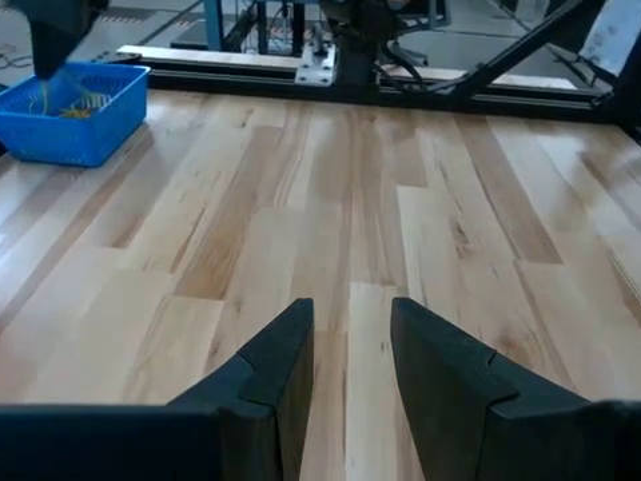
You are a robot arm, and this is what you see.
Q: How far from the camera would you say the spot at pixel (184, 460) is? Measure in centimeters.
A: Looks like 3.6 cm.
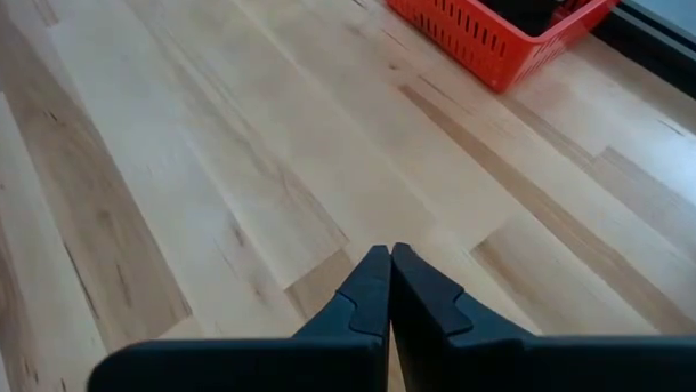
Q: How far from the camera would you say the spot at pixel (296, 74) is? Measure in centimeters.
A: Looks like 26.2 cm.
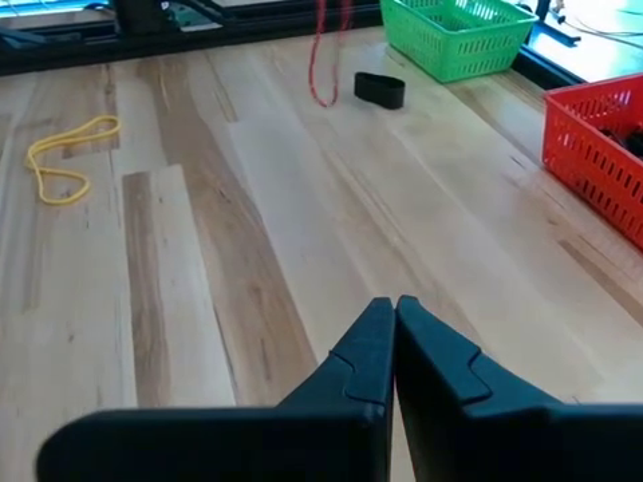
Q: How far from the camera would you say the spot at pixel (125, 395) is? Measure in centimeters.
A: Looks like 21.8 cm.
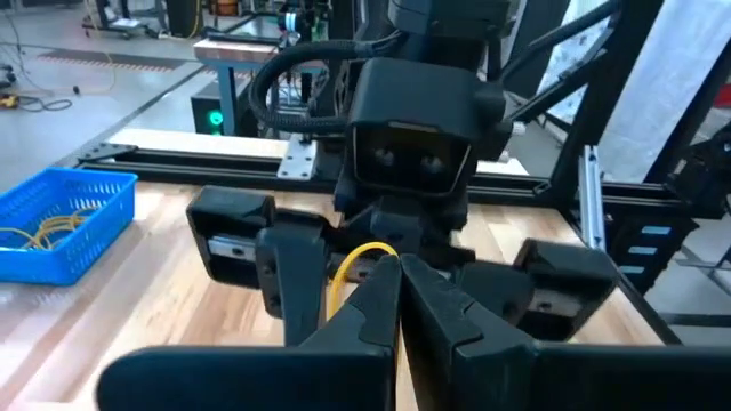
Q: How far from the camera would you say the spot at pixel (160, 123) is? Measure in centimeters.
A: Looks like 279.1 cm.
